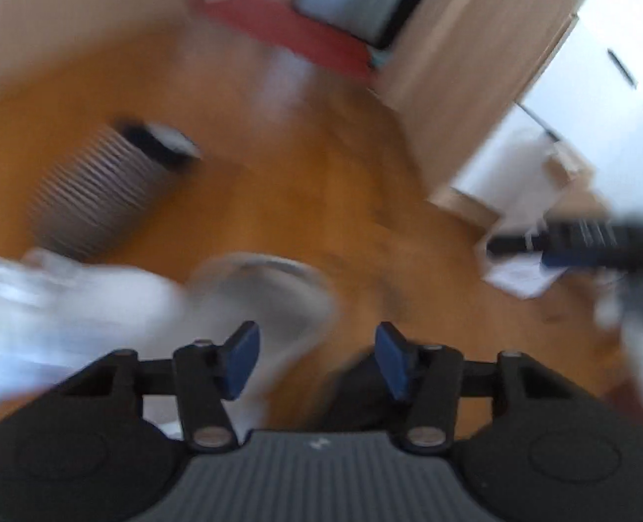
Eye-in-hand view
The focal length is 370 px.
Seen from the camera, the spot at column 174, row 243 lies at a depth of 372 millimetres.
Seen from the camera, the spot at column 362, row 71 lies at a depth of 1215 millimetres.
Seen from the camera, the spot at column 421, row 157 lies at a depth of 859 millimetres.
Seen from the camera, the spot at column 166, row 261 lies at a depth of 352 millimetres.
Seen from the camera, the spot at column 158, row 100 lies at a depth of 528 millimetres.
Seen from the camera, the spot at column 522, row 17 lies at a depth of 612 millimetres.
